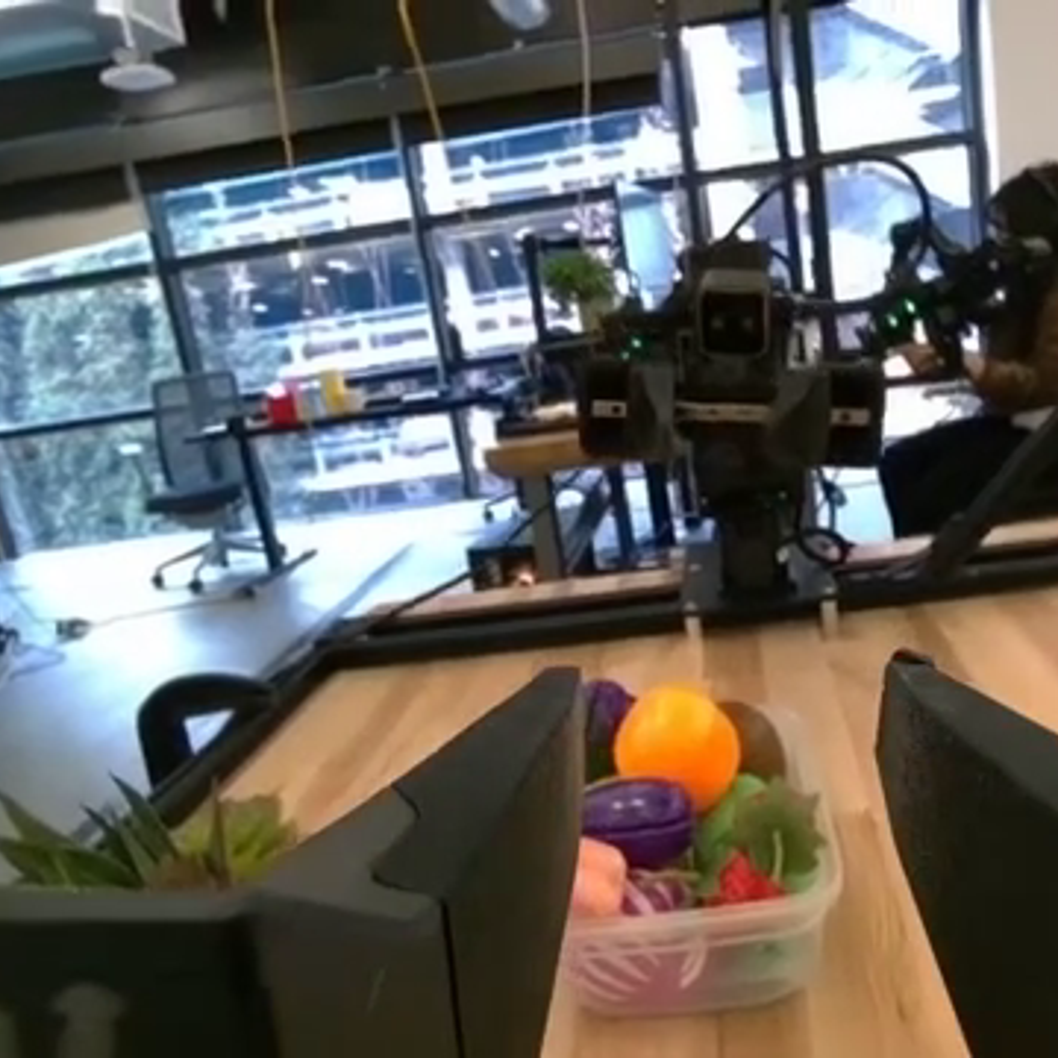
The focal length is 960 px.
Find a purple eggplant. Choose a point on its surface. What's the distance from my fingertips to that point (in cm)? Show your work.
Where the fingertips would meet: at (724, 706), depth ~ 11.0 cm
Purple eggplant: at (636, 812), depth ~ 37.0 cm
Ahead = object depth - fingertip depth = 37.0 - 11.0 = 26.0 cm
Right of the fingertips ~ -1.0 cm
Down from the fingertips ~ 8.7 cm
Straight-line distance = sqrt(ahead**2 + right**2 + down**2) = sqrt(26.0**2 + (-1.0)**2 + 8.7**2) = 27.4 cm
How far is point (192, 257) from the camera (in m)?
4.448
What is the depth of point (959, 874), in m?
0.083
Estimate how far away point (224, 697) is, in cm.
69.4
